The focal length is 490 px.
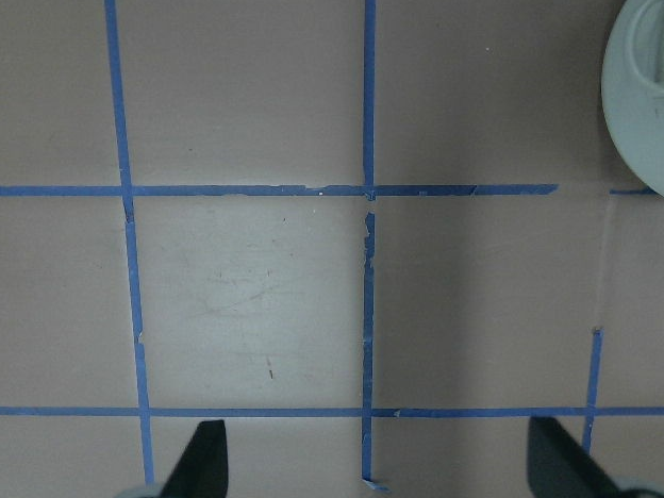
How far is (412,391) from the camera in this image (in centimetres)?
52.2

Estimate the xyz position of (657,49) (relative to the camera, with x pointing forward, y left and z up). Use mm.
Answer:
(361, -239, 147)

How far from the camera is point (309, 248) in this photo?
492mm

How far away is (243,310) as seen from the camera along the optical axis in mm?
505

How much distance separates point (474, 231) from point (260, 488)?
1.194ft

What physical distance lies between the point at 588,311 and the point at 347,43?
1.175 feet

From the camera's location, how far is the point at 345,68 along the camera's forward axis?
1.503 ft

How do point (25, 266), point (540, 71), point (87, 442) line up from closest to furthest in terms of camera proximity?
point (540, 71) < point (25, 266) < point (87, 442)

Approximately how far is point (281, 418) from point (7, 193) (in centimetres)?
35.6

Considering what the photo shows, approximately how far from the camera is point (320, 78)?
460mm

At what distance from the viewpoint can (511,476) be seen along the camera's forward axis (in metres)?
0.541

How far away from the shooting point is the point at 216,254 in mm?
494

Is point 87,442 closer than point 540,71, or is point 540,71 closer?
point 540,71

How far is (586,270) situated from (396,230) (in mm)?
197

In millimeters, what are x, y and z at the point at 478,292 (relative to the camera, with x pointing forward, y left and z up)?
(500, -148, -44)

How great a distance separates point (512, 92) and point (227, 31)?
0.269m

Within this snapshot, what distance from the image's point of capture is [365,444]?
0.534m

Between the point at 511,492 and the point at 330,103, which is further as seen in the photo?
the point at 511,492

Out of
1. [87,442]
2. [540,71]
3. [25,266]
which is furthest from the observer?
[87,442]

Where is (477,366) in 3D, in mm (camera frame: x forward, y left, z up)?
(516, -152, -123)

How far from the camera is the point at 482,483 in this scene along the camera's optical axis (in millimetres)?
543

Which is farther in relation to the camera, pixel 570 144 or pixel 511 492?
pixel 511 492

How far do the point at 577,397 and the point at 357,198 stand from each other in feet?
1.041
